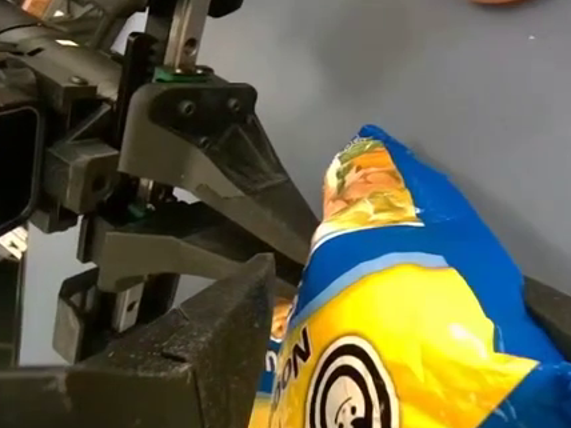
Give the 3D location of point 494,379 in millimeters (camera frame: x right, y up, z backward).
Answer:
(29, -23, -58)

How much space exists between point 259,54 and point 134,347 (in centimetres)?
22.2

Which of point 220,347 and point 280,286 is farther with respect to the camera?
point 280,286

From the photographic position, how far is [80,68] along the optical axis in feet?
0.533

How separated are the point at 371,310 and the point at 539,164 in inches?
2.94

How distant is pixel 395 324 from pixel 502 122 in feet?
0.286

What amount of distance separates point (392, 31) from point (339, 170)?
3.43 inches

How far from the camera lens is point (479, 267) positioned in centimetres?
8.1

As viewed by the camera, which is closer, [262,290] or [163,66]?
[262,290]

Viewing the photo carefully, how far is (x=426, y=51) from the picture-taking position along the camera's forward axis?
160 mm

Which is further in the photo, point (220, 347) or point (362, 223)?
point (362, 223)

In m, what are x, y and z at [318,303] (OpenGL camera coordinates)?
(0.007, -0.019, -0.093)

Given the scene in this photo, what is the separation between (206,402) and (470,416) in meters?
0.038

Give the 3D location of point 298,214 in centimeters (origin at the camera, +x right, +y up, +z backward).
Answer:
(0.5, 0.0, -15.0)

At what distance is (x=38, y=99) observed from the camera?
147 millimetres

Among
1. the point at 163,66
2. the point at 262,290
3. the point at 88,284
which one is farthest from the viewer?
the point at 88,284

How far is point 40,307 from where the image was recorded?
41.1cm

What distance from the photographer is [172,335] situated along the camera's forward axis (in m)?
0.069

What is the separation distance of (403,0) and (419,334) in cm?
15.8

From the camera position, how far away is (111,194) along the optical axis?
16.5 centimetres

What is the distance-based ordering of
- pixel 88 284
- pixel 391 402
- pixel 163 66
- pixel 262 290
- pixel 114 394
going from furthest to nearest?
pixel 88 284
pixel 163 66
pixel 262 290
pixel 391 402
pixel 114 394

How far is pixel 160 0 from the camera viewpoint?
14.4 cm

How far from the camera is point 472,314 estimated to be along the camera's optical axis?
69mm
